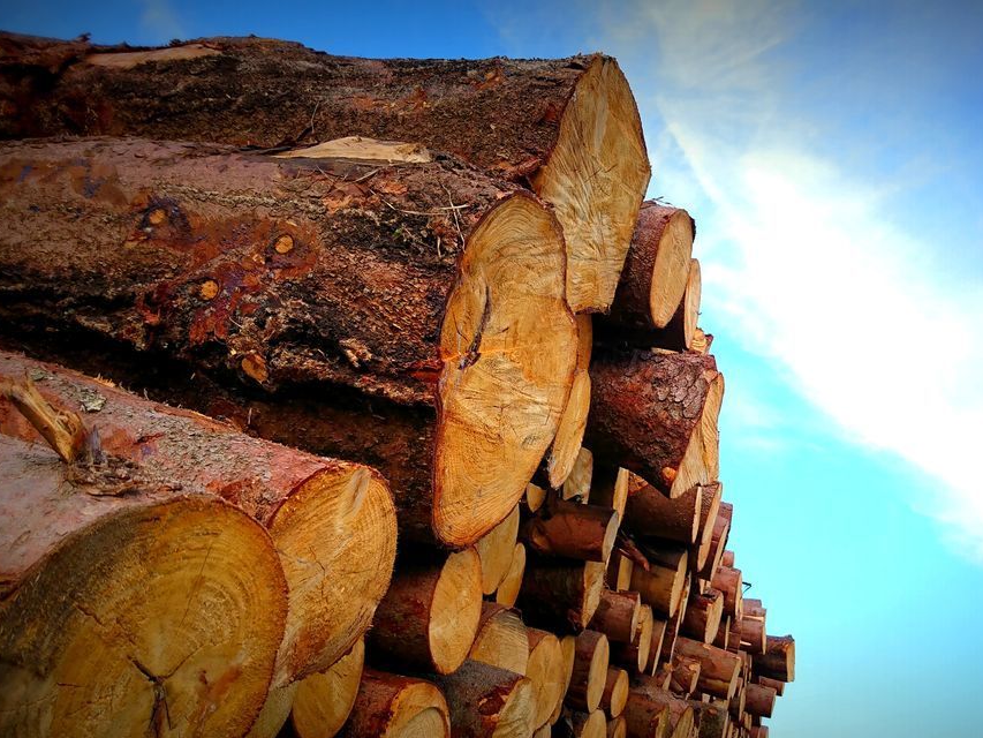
[request] Does a 62 centimetres opening suffice to grasp the cut log seen at 657,415 across its width?
[reply] yes
[request] Estimate the distance that separates the cut log seen at 657,415 and the cracked log end seen at 501,368. Report lengths in cm. A rough figure will do. Just the number.
[reply] 49
[request] The cut log seen at 657,415 is how far from the camera, in cm? A rough figure will do. Just the number.
[reply] 148
